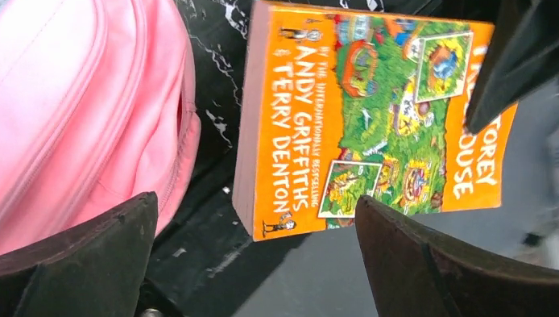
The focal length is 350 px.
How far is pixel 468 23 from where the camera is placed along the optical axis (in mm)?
211

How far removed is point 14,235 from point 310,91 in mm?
184

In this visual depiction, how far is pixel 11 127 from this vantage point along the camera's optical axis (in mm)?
177

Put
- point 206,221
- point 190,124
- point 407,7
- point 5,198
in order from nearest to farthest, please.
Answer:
1. point 5,198
2. point 190,124
3. point 206,221
4. point 407,7

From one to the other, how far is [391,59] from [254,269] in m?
0.275

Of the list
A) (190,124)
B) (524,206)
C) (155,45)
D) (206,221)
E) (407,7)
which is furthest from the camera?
(524,206)

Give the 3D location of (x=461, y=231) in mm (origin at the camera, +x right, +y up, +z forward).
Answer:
(297, -121, 585)

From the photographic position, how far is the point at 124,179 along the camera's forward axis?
219 millimetres

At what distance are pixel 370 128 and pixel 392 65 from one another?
37 millimetres

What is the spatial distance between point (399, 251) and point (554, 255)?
811 millimetres

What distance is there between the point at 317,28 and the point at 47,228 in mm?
190

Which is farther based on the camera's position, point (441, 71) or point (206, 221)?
point (206, 221)

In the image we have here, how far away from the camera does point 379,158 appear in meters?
0.221

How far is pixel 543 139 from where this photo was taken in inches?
27.04

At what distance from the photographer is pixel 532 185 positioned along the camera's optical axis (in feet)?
2.257

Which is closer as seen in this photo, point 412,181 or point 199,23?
point 412,181

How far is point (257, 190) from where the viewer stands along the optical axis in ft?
0.643

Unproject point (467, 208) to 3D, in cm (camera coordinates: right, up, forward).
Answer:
(13.7, -3.7, 26.1)

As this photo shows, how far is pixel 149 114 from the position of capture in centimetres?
22.0

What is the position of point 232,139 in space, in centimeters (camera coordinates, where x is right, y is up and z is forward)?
(-4.8, 1.9, 35.2)

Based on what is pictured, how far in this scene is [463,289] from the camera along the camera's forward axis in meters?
0.072

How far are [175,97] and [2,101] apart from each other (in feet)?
0.307

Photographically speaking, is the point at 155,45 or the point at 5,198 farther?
the point at 155,45
